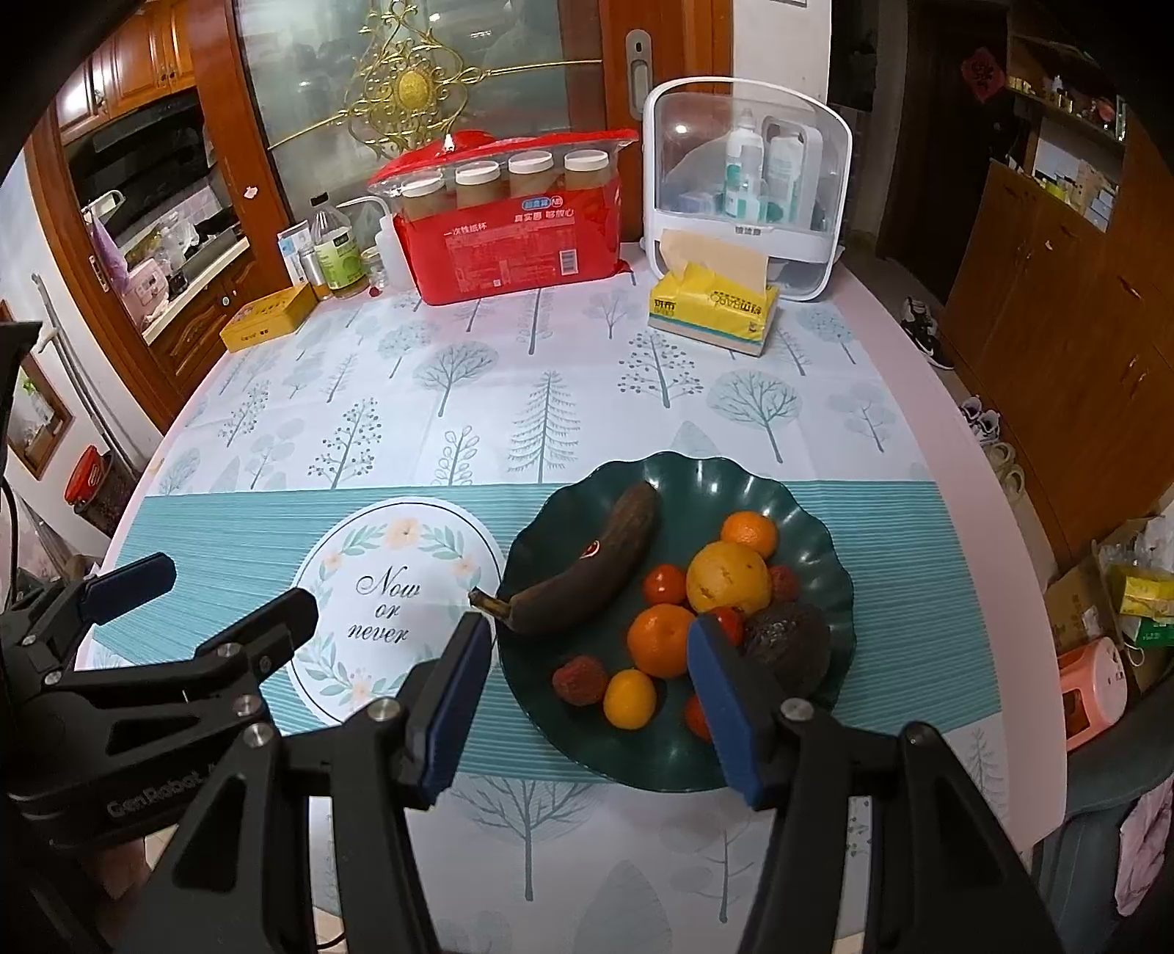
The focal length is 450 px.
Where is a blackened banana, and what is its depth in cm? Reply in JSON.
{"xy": [588, 569], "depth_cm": 28.0}
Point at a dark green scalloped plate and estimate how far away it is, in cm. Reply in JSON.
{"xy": [783, 524], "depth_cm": 31.2}
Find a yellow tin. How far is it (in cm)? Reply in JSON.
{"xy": [268, 320], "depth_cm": 56.7}
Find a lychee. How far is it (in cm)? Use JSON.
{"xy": [580, 679], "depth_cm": 24.5}
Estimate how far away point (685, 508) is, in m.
0.336
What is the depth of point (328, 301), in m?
0.641
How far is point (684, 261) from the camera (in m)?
0.445
